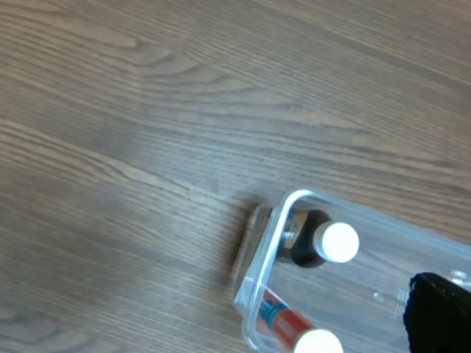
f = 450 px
Would the container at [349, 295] remain out ahead of the end effector after it moves 10cm forward?
A. Yes B. No
A
how far left-right is the container relative to the hand
A. 16cm to the right B. 16cm to the left
A
